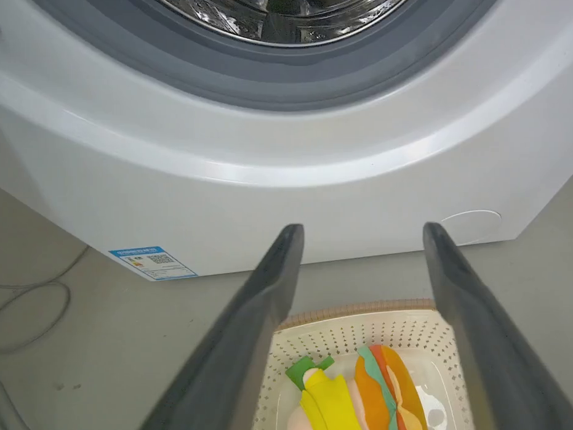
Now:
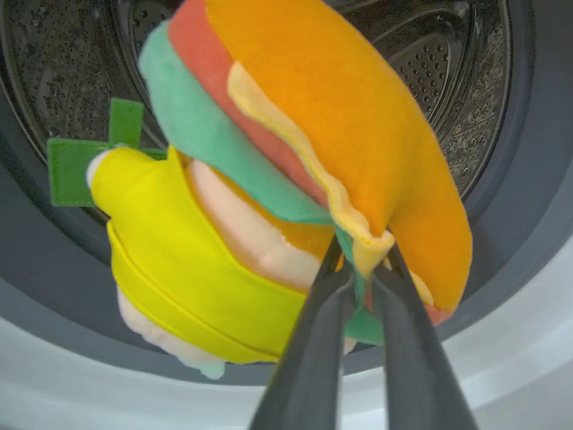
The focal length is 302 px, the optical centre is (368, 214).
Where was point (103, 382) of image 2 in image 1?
[114, 107]
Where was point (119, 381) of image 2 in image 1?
[128, 106]
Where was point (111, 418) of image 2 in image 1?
[126, 146]
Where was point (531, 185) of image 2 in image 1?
out of view
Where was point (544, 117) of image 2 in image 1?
out of view
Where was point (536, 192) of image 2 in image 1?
out of view
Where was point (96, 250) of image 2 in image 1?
out of view
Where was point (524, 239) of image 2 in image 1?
out of view
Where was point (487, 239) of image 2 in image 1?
out of view
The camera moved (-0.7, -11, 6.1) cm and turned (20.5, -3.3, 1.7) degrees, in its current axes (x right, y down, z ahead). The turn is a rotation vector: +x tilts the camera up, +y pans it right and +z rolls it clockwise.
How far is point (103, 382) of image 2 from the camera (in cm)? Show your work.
Match in image 1: (114, 107)
Lens distortion: too large to triangulate
Estimated depth ≈ 20.6 cm
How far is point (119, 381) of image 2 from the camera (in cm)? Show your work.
Match in image 1: (128, 106)
Lens distortion: too large to triangulate
Estimated depth ≈ 20.8 cm
